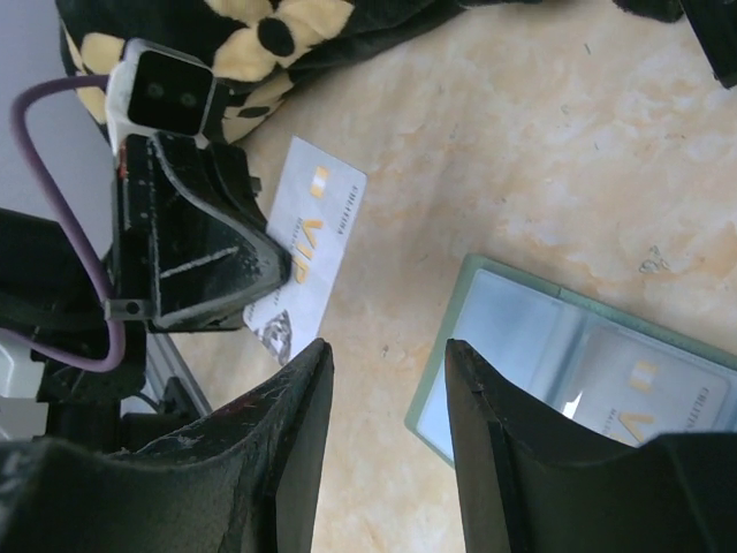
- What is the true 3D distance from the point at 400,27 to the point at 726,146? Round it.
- 24 cm
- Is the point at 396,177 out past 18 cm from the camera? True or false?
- true
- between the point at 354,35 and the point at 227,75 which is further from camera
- the point at 227,75
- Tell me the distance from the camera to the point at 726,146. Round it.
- 18 cm
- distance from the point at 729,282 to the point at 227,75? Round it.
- 40 cm
